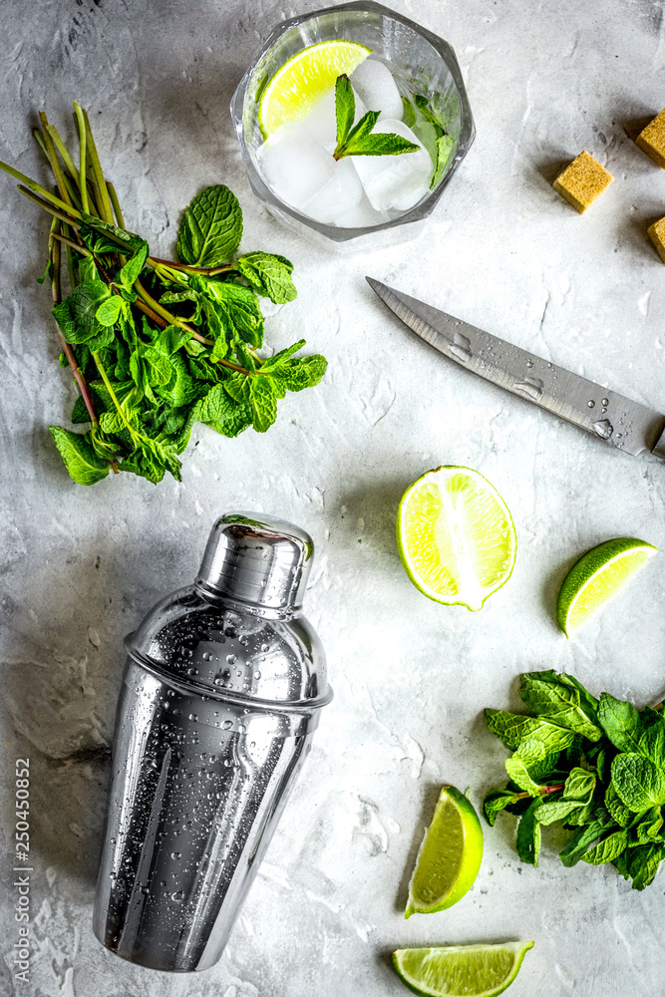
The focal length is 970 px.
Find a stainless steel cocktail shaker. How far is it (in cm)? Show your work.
Pixel: (209, 745)
Opposite edges: (150, 964), (269, 517)
Apparent size = √((269 - 150)² + (964 - 517)²) = 463 px
Actual size ≈ 19.1 cm
Distance from the camera = focal length · actual size / apparent size = 970 · 19.1 / 463 = 40.0 cm
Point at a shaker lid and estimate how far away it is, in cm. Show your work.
Pixel: (257, 561)
Opposite edges: (204, 552), (309, 569)
Apparent size = √((309 - 204)² + (569 - 552)²) = 106 px
Actual size ≈ 4.4 cm
Distance from the camera = focal length · actual size / apparent size = 970 · 4.4 / 106 = 40.3 cm
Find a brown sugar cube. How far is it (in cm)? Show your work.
Pixel: (582, 181)
Opposite edges: (567, 201), (598, 163)
Apparent size = √((598 - 567)² + (201 - 163)²) = 49 px
Actual size ≈ 2.3 cm
Distance from the camera = focal length · actual size / apparent size = 970 · 2.3 / 49 = 45.5 cm
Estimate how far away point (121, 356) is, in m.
0.417
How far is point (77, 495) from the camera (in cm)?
45.2
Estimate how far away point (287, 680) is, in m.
0.398
